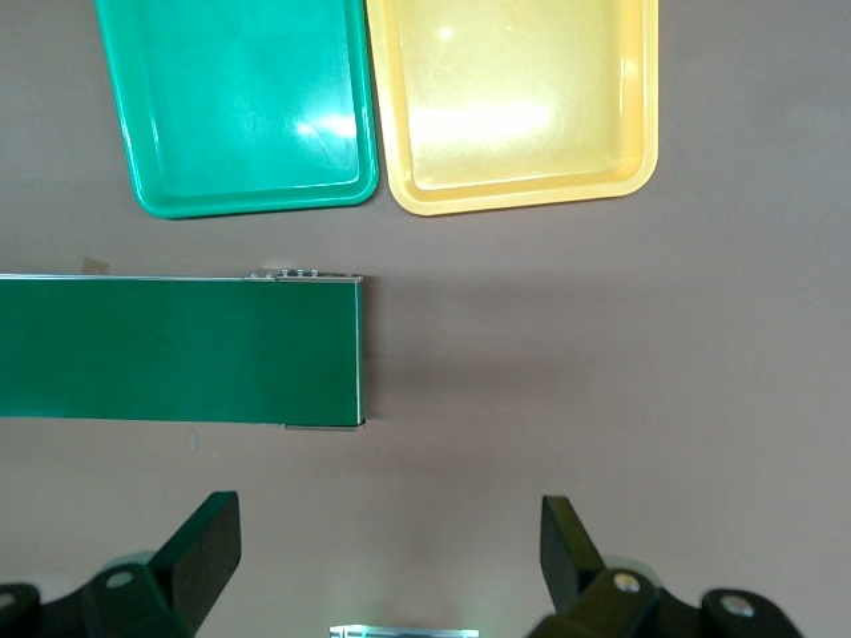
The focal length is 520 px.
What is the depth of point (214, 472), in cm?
62.5
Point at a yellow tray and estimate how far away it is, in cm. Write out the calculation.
Position in the image: (519, 103)
Edge pixels: (380, 107), (657, 107)
Span in the image = 657 - 380 = 277 px
True span ≈ 26.8 cm
Distance from the camera = focal length * true span / span in the image = 520 * 26.8 / 277 = 50.3 cm
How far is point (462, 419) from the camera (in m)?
0.599
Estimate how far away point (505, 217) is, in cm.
54.2
